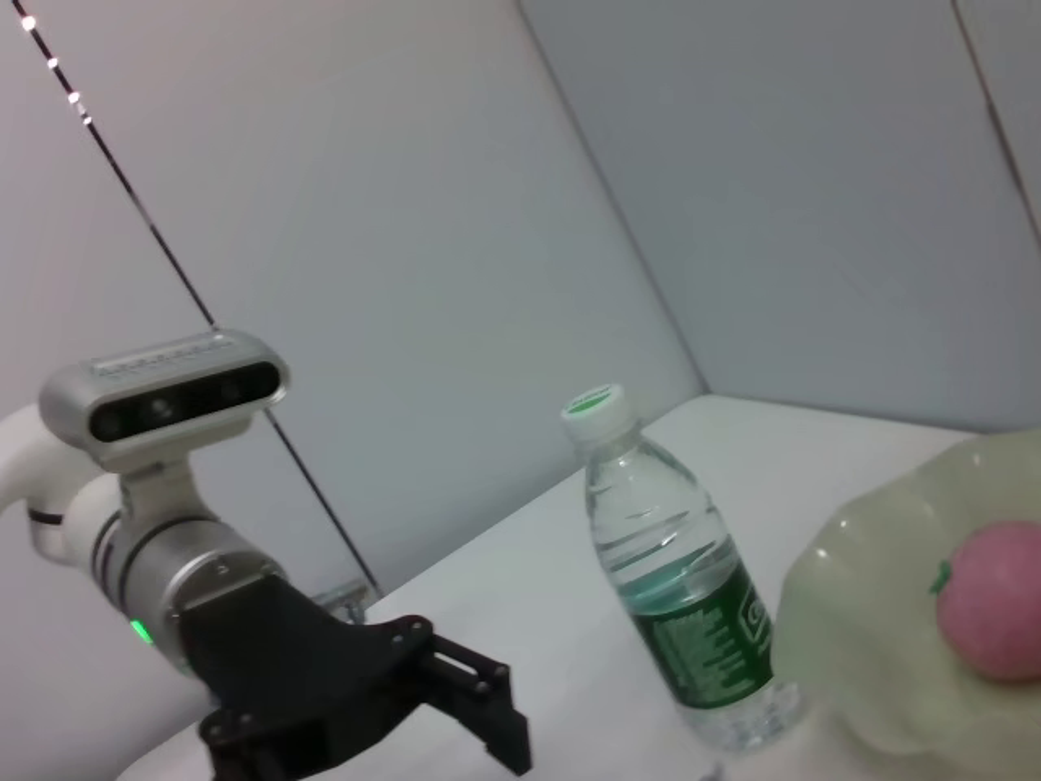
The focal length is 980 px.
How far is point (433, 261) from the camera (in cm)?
83.6
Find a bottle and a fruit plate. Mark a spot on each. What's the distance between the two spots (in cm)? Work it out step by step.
Bottle: at (667, 552), depth ~ 43.3 cm
Fruit plate: at (858, 638), depth ~ 45.0 cm
Offset across the image ~ 9.7 cm
Depth offset = 45.0 - 43.3 = 1.7 cm
Straight-line distance = sqrt(offset across the image**2 + depth offset**2) = sqrt(9.7**2 + 1.7**2) = 9.8 cm
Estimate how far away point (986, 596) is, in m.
0.40
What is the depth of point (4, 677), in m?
0.76
